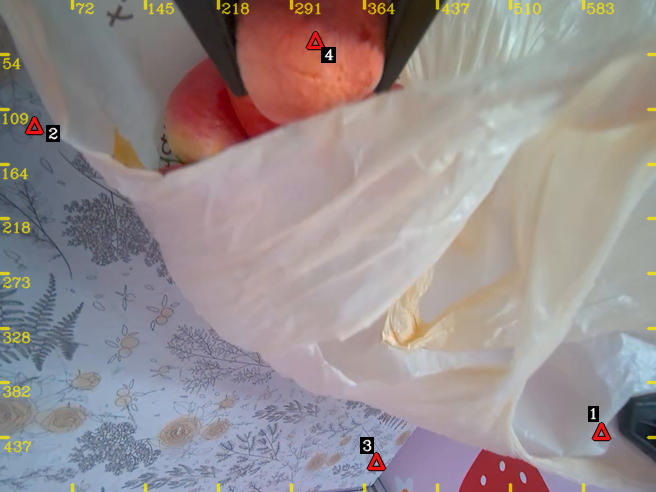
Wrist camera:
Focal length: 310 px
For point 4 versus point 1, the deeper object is point 1.
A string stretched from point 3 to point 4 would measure 69.9 centimeters.
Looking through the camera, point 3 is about 60.3 centimeters away.
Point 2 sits 16.4 centimeters from the camera.
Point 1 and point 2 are 31.8 centimeters apart.
